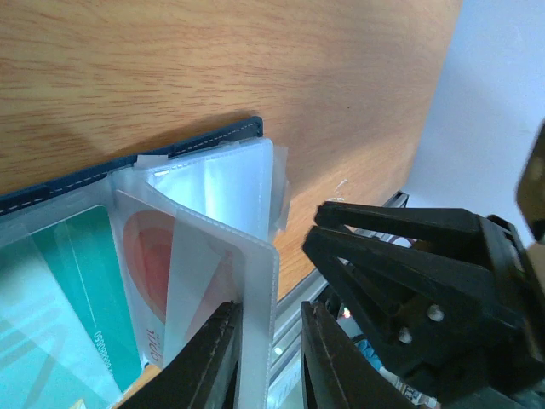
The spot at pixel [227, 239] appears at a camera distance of 9.3 cm.
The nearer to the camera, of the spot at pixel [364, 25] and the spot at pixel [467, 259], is the spot at pixel [467, 259].
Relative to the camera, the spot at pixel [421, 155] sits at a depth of 64.0 cm.
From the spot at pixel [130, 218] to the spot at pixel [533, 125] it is 65.3 cm.
